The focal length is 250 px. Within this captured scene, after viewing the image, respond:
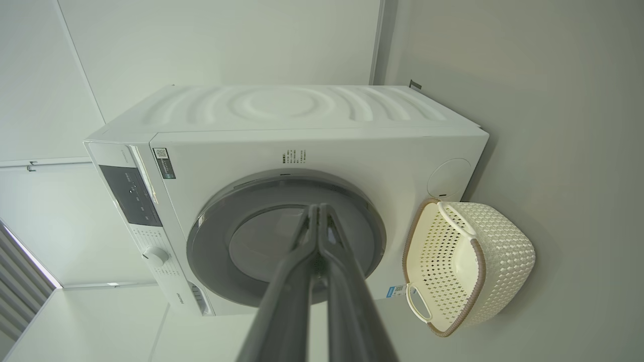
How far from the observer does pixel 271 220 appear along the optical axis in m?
0.595

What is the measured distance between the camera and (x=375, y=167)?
54.1cm

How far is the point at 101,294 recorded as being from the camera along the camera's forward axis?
1499 mm

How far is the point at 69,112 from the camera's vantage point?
101.0cm

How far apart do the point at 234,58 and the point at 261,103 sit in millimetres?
491

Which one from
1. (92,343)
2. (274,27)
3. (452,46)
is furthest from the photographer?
(92,343)

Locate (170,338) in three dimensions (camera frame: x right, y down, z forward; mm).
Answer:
(-816, 748, 1316)

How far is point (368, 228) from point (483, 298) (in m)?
0.265

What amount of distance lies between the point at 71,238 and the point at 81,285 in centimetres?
41.6

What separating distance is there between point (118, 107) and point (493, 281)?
55.29 inches

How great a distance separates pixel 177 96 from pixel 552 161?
2.910ft

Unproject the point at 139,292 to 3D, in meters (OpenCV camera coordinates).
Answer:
(-1.139, 0.582, 1.530)

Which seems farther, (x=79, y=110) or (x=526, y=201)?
(x=79, y=110)

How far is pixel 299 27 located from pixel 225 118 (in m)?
0.662

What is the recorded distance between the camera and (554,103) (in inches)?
17.22

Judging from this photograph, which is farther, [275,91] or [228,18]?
[228,18]

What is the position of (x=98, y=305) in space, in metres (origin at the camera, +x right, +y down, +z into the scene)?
(-1.332, 0.635, 1.439)

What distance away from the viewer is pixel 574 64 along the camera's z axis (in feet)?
1.306

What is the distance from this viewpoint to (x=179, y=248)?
0.595 meters

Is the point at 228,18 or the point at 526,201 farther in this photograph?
the point at 228,18

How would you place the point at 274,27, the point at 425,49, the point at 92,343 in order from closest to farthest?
the point at 425,49 < the point at 274,27 < the point at 92,343

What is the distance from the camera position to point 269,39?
968 mm

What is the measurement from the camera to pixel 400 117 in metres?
0.612
